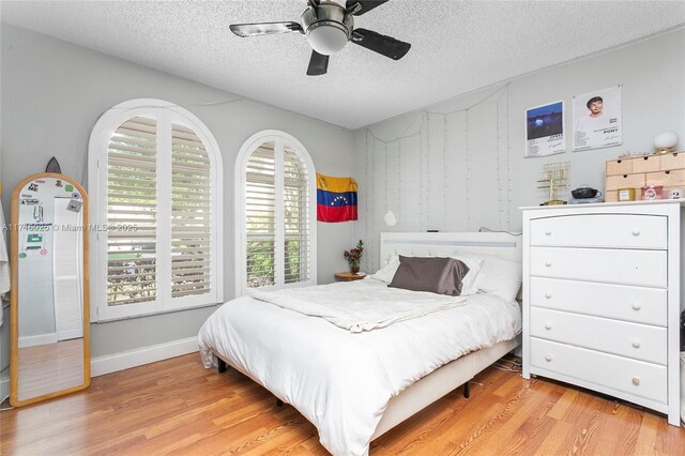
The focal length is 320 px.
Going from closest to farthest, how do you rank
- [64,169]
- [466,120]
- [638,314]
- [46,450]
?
[46,450], [638,314], [64,169], [466,120]

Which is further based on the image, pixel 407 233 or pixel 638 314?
pixel 407 233

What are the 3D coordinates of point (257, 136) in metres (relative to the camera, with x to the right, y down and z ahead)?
(-0.98, -1.05, 3.72)

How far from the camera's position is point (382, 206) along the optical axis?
452cm

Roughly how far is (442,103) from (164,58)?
114 inches

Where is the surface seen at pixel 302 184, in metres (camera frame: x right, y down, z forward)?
(-0.52, -0.56, 4.17)

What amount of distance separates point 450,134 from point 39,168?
12.5 feet

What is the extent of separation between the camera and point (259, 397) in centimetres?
230

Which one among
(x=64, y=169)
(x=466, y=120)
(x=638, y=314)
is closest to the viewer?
(x=638, y=314)

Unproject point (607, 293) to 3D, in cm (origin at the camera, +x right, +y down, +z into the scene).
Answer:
(182, 45, 223)

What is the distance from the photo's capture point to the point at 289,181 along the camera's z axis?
402 centimetres

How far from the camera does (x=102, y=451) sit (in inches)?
68.6

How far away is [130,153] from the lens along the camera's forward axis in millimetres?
2859

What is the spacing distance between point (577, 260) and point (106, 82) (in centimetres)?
405

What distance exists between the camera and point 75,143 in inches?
104

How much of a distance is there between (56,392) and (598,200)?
4391 millimetres

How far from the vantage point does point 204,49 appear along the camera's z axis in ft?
8.76

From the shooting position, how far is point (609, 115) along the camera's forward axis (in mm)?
2676

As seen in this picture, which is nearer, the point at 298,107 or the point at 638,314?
the point at 638,314

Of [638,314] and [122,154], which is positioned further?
[122,154]

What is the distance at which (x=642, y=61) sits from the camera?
2551 mm

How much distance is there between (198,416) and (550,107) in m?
3.77

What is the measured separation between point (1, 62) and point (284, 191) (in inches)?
98.0
